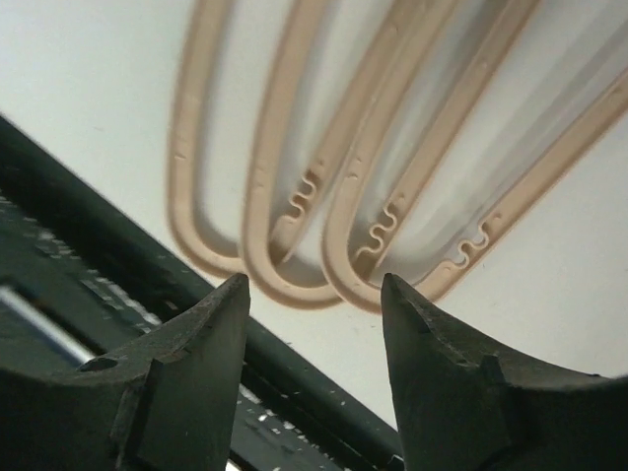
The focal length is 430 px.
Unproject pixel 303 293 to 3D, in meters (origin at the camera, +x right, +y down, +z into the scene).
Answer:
(-0.006, 0.033, 0.247)

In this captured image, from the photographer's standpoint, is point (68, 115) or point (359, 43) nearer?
point (359, 43)

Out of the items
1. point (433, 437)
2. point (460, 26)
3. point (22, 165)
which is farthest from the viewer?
point (22, 165)

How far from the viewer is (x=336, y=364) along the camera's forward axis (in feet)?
0.871

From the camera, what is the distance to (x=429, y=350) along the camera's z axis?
8.5 centimetres

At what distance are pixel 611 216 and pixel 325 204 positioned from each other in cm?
16.0

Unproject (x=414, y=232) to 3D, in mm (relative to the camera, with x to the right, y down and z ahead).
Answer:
(58, -2, 244)

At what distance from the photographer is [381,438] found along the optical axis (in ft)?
0.914

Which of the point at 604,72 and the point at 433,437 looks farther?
the point at 604,72

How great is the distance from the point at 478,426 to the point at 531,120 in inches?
8.30

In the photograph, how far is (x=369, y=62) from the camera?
0.748 ft

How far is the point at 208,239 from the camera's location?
254mm

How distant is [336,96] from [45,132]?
6.88 inches

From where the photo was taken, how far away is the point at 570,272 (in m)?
0.241

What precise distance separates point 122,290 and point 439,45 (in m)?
0.234

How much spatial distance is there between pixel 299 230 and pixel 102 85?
0.465ft

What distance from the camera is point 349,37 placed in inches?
8.98

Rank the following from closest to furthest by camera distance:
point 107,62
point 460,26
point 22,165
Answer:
point 460,26
point 107,62
point 22,165

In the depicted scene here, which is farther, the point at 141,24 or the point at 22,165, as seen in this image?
the point at 22,165

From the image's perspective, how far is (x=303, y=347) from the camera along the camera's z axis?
0.872 ft

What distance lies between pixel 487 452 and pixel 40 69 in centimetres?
29.2

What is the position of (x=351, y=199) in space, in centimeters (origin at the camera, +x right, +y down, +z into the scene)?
(2.0, -2.0, 23.2)

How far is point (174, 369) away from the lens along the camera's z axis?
0.073 m
